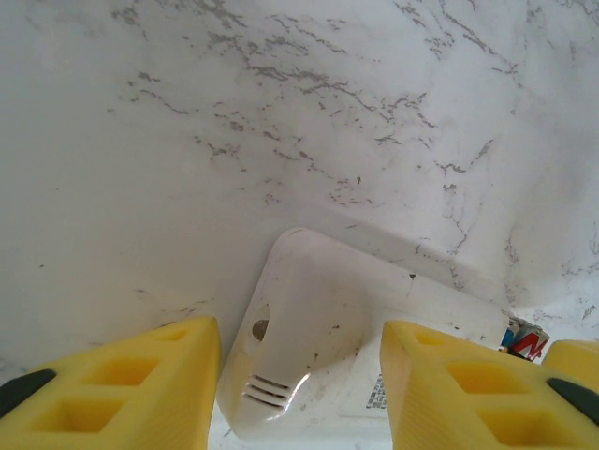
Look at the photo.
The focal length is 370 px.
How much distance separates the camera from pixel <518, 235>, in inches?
6.2 in

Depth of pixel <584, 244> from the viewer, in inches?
7.5 in

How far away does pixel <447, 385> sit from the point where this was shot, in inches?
2.4 in

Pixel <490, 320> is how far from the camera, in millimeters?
123 mm

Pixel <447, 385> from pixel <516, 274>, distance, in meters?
0.123 m

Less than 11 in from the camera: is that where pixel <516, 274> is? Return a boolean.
true

